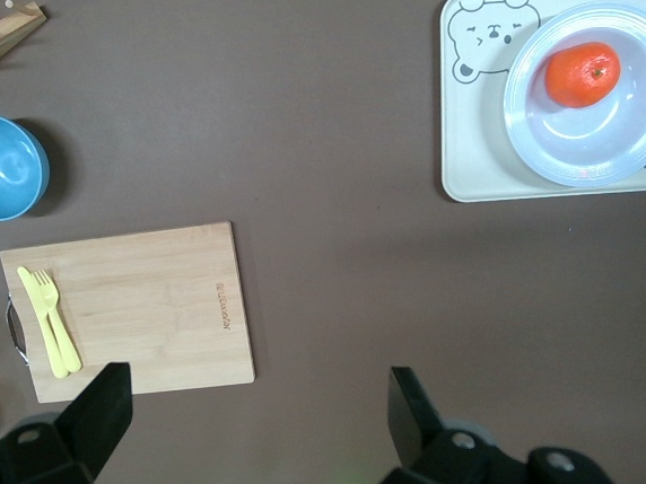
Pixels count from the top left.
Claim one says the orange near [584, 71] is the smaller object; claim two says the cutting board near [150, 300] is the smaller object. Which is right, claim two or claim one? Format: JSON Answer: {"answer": "claim one"}
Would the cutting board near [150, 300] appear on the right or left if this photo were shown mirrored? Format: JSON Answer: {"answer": "right"}
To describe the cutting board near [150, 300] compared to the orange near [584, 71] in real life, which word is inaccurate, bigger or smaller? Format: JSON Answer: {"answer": "smaller"}
